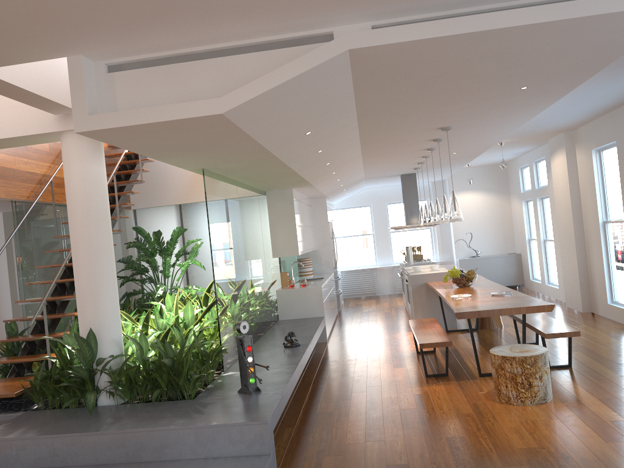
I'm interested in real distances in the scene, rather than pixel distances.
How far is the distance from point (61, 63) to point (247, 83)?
194cm

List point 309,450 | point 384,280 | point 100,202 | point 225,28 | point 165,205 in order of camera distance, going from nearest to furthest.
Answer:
point 225,28 → point 309,450 → point 100,202 → point 165,205 → point 384,280

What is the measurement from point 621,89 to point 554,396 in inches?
127

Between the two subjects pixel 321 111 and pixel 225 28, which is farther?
pixel 321 111

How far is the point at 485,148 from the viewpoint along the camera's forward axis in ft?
25.2

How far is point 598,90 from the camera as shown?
17.9ft

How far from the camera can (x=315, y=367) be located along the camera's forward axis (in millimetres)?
6371

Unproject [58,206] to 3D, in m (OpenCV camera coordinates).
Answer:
(-3.23, -0.35, 6.90)

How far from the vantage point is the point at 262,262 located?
7.18 metres

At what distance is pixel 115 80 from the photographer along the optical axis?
10.6 ft

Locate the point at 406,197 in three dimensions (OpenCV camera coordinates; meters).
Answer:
(1.77, -0.68, 10.09)

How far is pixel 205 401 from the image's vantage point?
4.09 meters

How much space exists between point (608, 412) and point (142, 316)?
14.1 feet

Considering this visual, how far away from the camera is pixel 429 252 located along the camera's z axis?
12.8m

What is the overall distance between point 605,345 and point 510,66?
389cm

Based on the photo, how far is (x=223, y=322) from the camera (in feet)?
16.9

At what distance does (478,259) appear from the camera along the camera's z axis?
457 inches

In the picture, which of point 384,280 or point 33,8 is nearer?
point 33,8

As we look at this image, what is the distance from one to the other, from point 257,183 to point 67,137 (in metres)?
2.77

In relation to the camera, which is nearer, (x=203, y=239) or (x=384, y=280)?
(x=203, y=239)

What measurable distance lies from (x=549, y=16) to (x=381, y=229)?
10014 mm

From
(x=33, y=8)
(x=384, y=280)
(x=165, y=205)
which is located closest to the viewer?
(x=33, y=8)

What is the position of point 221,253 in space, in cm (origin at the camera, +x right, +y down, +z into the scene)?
(-89, 19, 530)
